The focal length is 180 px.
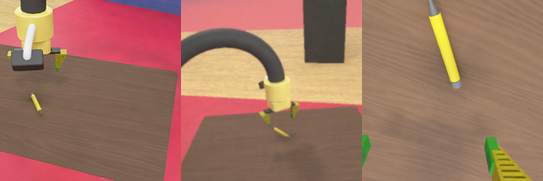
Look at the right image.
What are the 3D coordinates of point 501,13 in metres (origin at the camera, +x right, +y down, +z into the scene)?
(0.039, -0.062, 0.139)

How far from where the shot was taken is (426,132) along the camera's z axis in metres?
0.23

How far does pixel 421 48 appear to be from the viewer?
15.6cm

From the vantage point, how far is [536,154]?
0.26 metres

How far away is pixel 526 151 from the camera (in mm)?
257

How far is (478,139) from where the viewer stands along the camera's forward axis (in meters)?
0.24

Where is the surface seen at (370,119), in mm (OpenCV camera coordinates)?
(-95, 32, 208)

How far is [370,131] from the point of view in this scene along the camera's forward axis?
0.22 m

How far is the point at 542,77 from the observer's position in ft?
0.59

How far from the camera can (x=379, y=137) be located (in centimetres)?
22.9

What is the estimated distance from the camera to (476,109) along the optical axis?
0.20 m
